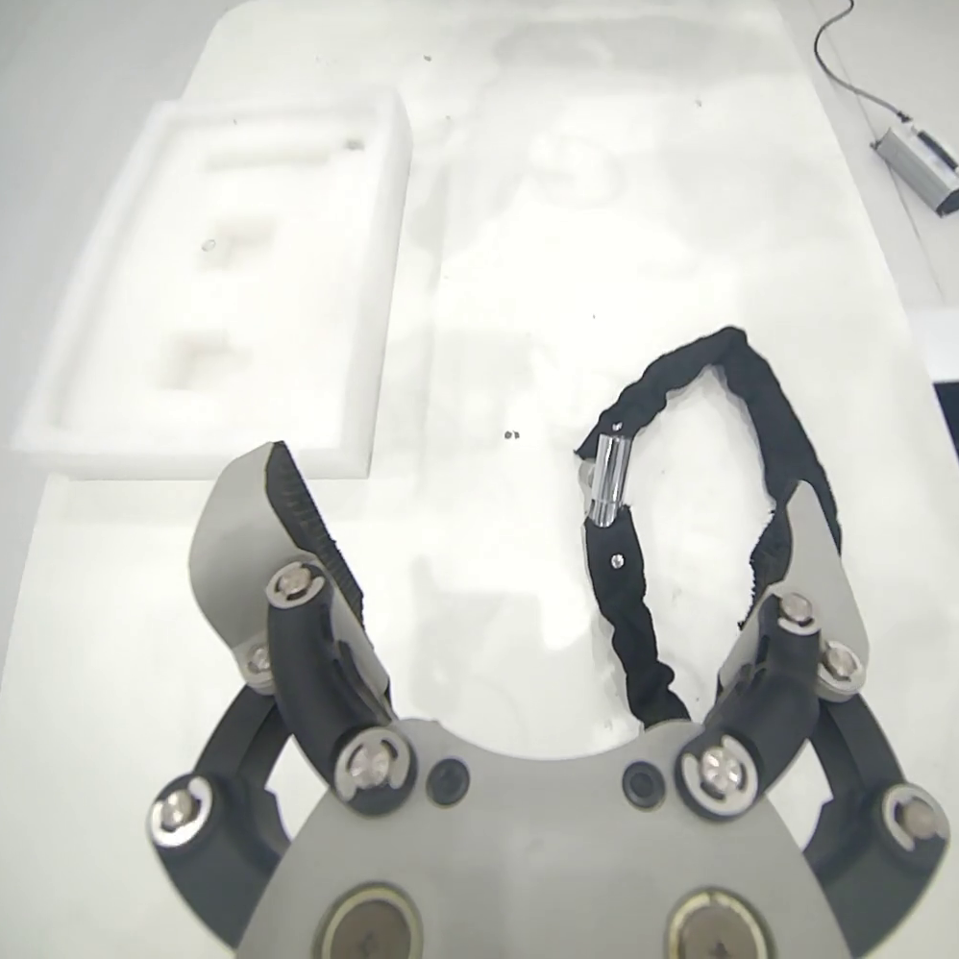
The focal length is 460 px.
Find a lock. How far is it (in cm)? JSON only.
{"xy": [611, 474], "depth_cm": 24.5}
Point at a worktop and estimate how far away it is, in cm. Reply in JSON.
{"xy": [651, 194], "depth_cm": 36.1}
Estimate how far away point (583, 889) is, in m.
0.049
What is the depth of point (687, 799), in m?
0.056
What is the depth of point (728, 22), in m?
0.444
